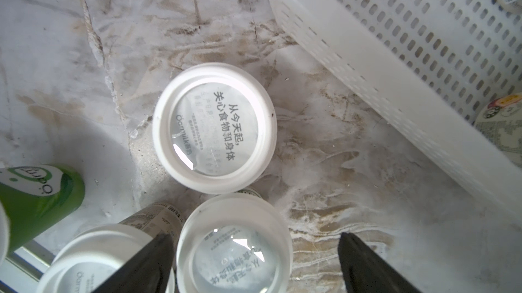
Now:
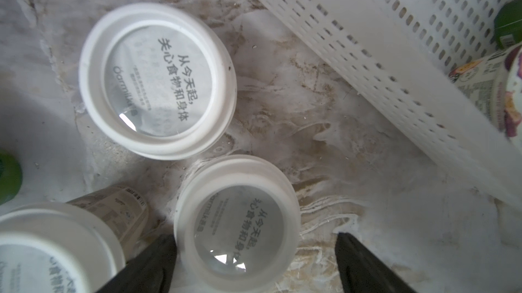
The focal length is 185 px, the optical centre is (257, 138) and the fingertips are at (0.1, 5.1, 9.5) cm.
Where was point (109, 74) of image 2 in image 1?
[173, 122]
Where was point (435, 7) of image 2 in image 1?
[473, 37]
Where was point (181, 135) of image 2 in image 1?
[231, 176]
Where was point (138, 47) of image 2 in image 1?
[197, 99]
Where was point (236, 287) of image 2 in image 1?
out of view
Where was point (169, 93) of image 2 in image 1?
[218, 136]
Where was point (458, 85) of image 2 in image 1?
[498, 120]
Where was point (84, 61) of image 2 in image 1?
[158, 115]
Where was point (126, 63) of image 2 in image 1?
[186, 112]
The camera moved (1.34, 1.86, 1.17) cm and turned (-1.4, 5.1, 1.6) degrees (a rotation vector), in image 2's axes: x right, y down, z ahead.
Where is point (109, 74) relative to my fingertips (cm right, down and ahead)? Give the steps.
In image 1: (173, 122)
Lens distortion: small
Without the rotation = (173, 122) rotated by (1.4, -5.1, -1.6) degrees = (152, 119)
Parallax in y = 119 - 74 = 45 px
Pixels from centre = 119 - 138 = -19 px
Depth = (focal length * move down - pixels from centre * move ahead) / parallax = (185 * 1.86 - (-19) * 1.17) / 45 = (344.1 - (-22.23)) / 45 = 366.33 / 45 = 8.1 cm
Right of the camera: about -6.5 cm
Down from the camera: about -2.6 cm
Offset = (right, down, depth) - fingertips = (-6.5, -2.6, 8.1) - (0.1, 5.1, 9.5) = (-6.6, -7.7, -1.4) cm
Between the fingers? no
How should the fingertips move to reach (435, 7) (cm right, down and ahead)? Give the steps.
In image 1: (473, 37)
Lens distortion: small
Without the rotation = (473, 37) rotated by (1.4, -5.1, -1.6) degrees = (437, 35)
Parallax in y = 35 - 7 = 28 px
Pixels from centre = 35 - 138 = -103 px
Depth = (focal length * move down - pixels from centre * move ahead) / parallax = (185 * 1.86 - (-103) * 1.17) / 28 = (344.1 - (-120.51)) / 28 = 464.61 / 28 = 16.6 cm
Right of the camera: about 16.1 cm
Down from the camera: about -11.0 cm
Offset = (right, down, depth) - fingertips = (16.1, -11.0, 16.6) - (0.1, 5.1, 9.5) = (16.0, -16.1, 7.1) cm
Between the fingers? no
